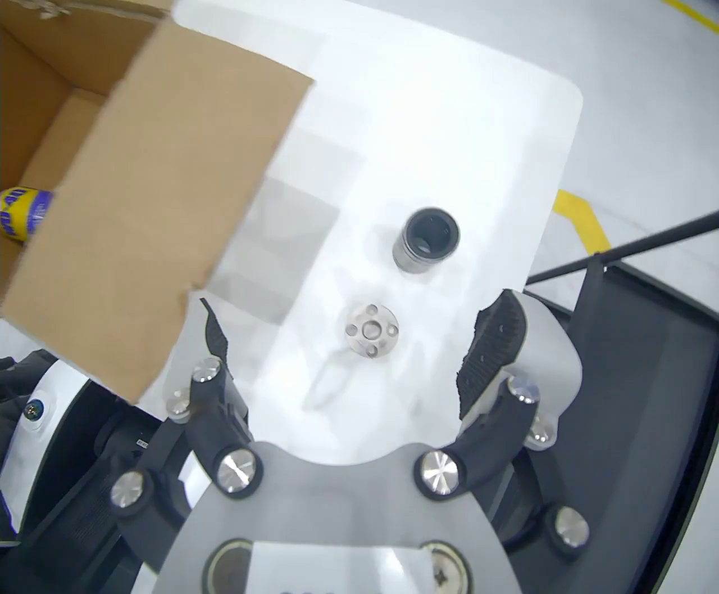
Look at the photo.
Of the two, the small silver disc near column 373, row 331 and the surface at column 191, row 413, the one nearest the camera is the surface at column 191, row 413.
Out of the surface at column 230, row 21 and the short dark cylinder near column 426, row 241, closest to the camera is the short dark cylinder near column 426, row 241.
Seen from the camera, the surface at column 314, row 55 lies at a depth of 338 mm.
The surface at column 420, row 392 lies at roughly 292 mm from the camera.
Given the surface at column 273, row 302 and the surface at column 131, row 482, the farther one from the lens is the surface at column 273, row 302.
